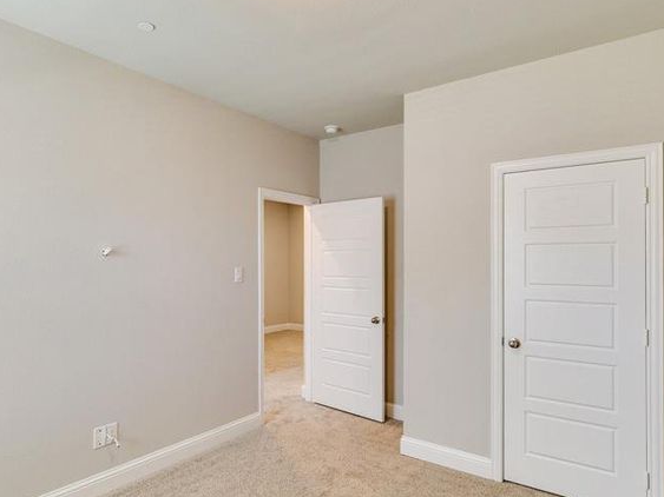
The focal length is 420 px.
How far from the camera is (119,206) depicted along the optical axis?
259 cm

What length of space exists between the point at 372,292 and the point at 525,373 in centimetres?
145

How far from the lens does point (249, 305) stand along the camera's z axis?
359 centimetres

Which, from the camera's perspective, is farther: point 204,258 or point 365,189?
point 365,189

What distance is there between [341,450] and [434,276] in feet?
4.97

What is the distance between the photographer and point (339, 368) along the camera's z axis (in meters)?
4.20

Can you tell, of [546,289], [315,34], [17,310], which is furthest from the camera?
[546,289]

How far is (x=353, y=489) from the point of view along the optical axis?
107 inches

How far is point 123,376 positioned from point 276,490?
124 centimetres

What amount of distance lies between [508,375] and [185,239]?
95.3 inches

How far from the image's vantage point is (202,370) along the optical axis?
3128 mm

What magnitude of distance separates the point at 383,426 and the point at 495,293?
1641mm

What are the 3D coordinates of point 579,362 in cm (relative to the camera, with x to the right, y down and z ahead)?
(145, 70, 283)

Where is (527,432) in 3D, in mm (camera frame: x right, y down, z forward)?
(1218, 1200, 2931)

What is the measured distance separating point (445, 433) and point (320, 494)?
1.05 metres

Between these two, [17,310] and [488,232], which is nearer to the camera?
[17,310]

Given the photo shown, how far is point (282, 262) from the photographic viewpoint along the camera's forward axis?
354 inches

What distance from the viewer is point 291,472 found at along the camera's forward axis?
285 cm

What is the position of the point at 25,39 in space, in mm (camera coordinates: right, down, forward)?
(-1694, -1154, 2124)

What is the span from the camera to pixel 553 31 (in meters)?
2.61

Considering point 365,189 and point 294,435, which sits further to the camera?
point 365,189

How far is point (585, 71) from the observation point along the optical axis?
287 centimetres

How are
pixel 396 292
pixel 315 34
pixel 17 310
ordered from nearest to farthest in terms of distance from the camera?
1. pixel 17 310
2. pixel 315 34
3. pixel 396 292
